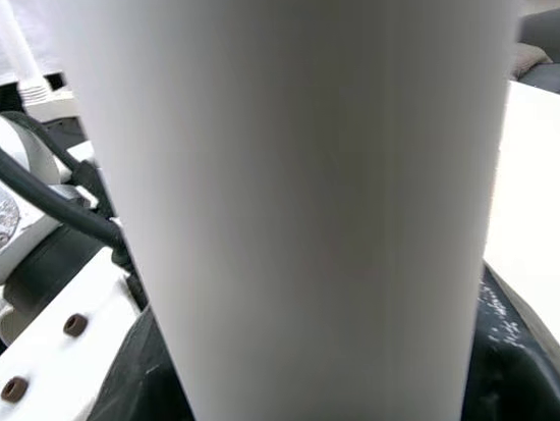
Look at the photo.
Compute the depth difference, the spot at [146, 370] minus the spot at [159, 39]. (in millimetres) Leave out the unit.
Answer:
23
I'd like the distance from the camera to the spot at [110, 114]. (in millimetres) Leave out the unit.
Answer:
45
Report the depth value at the spot at [316, 96]. (in millimetres) Leave out the unit.
Answer:
40
the camera and the spot at [206, 245] less than 70mm apart?
Answer:
Yes.
Calculate the distance from the spot at [390, 138] to the spot at [110, 114]. (in millimetres) Leave out the unit.
Answer:
31
Estimate the camera's range to the spot at [128, 42]. (in millimetres) Leave out the unit.
Answer:
40
the depth at the spot at [390, 138], in millimetres? Leave out the unit.
Answer:
42
